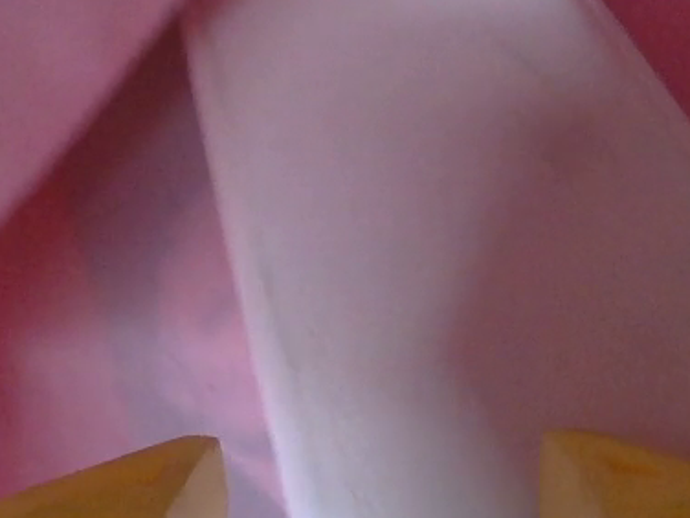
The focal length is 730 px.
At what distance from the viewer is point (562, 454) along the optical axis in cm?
8.3

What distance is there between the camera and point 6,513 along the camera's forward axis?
2.88 inches

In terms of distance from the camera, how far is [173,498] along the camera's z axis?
76 mm

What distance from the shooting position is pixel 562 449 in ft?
0.274

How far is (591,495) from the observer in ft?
0.240

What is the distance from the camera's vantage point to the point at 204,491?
87 mm

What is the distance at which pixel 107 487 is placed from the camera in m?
0.078

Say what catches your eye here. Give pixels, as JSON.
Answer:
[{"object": "pale pink pencil case", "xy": [472, 215]}]
